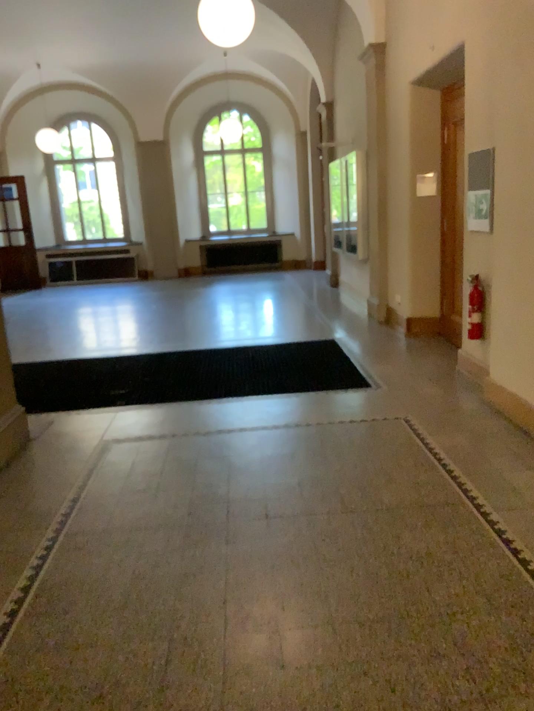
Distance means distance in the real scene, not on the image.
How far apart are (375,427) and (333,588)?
1.77 meters

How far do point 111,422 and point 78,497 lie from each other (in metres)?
1.19

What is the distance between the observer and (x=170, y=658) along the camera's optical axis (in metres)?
2.08

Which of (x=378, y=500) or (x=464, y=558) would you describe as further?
(x=378, y=500)

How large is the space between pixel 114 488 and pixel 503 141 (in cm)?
318

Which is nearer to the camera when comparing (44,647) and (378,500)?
(44,647)

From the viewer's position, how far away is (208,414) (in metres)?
4.54

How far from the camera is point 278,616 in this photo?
2.25m

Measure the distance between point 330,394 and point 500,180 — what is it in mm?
1984

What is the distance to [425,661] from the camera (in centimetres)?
199

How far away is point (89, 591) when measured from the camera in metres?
2.46

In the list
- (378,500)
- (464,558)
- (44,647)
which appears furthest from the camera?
(378,500)

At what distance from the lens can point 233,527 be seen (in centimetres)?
290

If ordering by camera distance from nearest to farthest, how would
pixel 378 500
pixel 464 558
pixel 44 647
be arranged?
pixel 44 647, pixel 464 558, pixel 378 500

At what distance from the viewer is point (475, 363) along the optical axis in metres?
4.55

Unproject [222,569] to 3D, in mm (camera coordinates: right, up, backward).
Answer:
(-186, -951, -2566)

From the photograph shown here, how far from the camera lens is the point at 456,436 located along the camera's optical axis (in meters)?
3.82

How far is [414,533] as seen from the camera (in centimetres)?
275

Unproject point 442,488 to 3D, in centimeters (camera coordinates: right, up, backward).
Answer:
(93, -74, -315)

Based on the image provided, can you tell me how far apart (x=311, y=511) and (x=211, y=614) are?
0.87 metres

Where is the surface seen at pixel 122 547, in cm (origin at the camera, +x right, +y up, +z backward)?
(-67, -93, -279)

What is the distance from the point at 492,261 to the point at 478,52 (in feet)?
4.45
